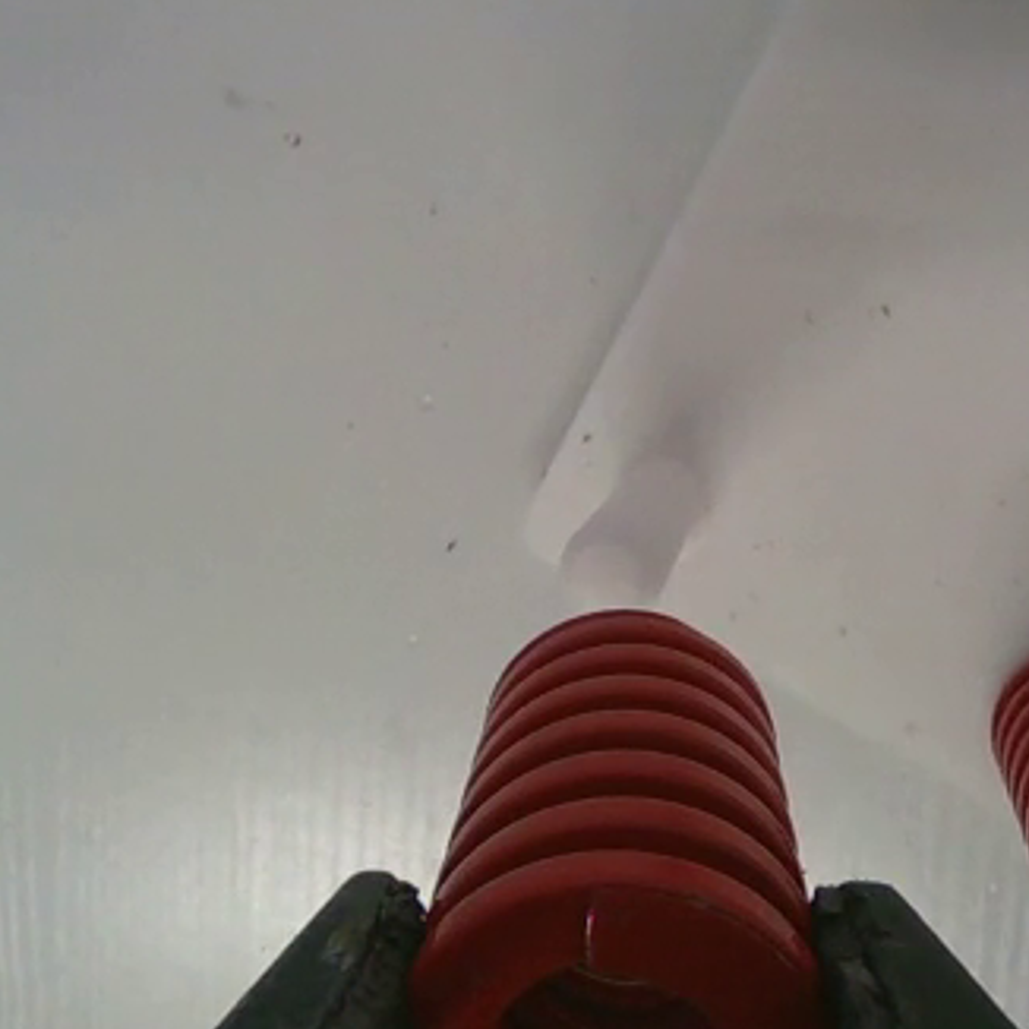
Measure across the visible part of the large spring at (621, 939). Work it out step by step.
True size ≈ 2.5 cm
Edge pixels: (427, 939), (806, 939)
Size in the image = 806 − 427 = 379 px
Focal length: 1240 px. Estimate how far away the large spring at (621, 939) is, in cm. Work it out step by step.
Distance from the camera = focal length × true size ÷ size in the image = 1240 × 2.5 ÷ 379 = 8.2 cm
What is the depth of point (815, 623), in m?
0.225
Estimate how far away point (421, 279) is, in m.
0.229
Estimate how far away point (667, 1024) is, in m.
0.067
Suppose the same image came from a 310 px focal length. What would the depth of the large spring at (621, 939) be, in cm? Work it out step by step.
Distance from the camera = focal length × true size ÷ size in the image = 310 × 2.5 ÷ 379 = 2.0 cm
